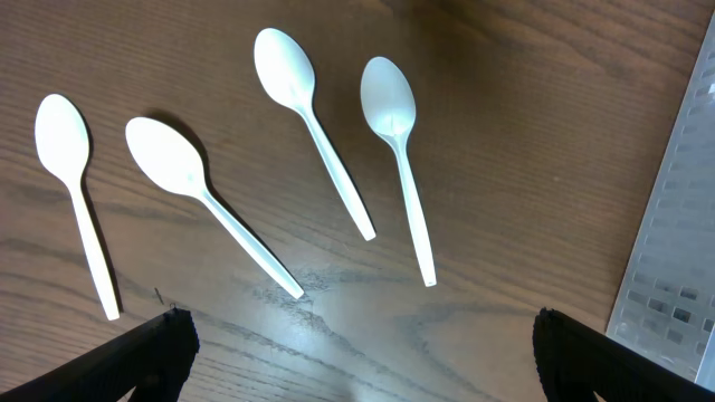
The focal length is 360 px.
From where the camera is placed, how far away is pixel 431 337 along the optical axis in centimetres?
26.8

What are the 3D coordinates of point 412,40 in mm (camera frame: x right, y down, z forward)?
(38, -116, 260)

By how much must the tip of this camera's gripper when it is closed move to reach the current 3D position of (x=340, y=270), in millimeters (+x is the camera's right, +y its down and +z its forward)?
(-14, 16, 171)

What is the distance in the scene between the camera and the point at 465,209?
26.4 cm

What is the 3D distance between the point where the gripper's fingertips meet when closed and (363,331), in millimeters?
183

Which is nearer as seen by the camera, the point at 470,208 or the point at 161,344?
the point at 161,344

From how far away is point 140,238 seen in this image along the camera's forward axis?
0.265 m

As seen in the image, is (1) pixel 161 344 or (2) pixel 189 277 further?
(2) pixel 189 277

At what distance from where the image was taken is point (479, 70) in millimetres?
260

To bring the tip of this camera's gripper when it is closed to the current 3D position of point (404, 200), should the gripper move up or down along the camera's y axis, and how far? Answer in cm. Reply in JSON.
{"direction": "up", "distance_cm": 3.5}

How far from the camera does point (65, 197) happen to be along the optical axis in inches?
10.36

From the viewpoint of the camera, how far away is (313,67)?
0.260 m

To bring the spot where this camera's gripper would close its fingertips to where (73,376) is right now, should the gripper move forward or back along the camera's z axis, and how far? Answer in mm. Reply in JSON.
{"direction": "back", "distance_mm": 36}

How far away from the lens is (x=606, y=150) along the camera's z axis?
0.263 m

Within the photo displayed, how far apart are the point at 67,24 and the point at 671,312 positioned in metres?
0.448

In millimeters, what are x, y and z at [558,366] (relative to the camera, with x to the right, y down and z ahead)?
(46, 38, 84)

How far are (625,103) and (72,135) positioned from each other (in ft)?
1.317

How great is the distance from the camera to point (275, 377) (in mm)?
269

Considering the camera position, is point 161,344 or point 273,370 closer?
point 161,344

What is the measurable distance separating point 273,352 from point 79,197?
0.181 metres

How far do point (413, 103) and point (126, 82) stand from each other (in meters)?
0.208

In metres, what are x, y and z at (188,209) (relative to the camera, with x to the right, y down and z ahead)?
(-0.125, 0.005, 0.264)

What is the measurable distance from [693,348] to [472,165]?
6.39 inches

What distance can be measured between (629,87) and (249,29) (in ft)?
0.913

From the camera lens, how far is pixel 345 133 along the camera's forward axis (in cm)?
26.2
